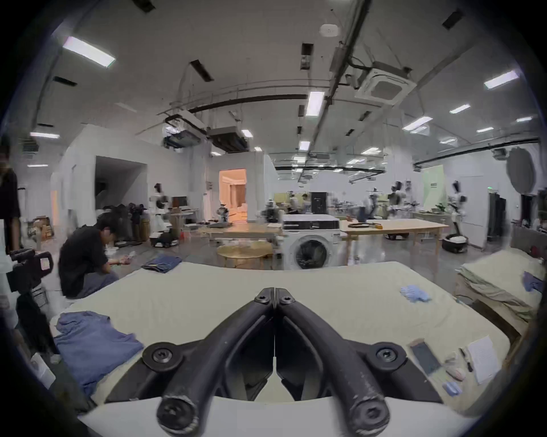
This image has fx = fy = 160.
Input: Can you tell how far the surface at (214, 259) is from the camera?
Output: Roughly 2.834 metres.
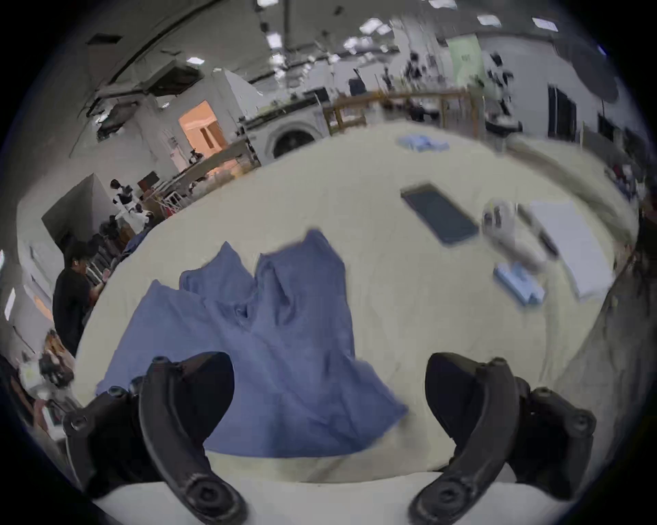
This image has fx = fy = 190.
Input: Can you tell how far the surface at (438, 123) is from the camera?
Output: Roughly 2.969 metres.
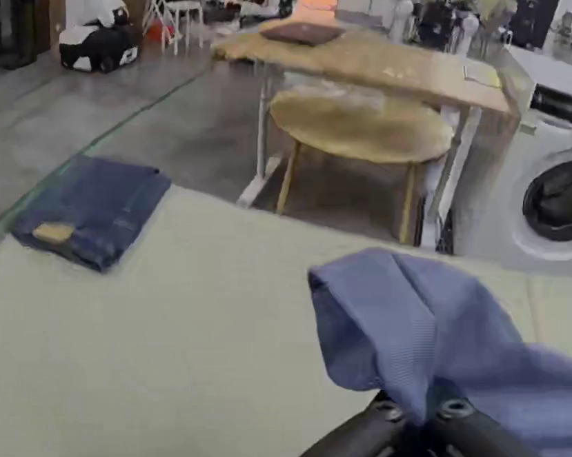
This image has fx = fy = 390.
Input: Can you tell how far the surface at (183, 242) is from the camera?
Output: Roughly 0.712 metres.
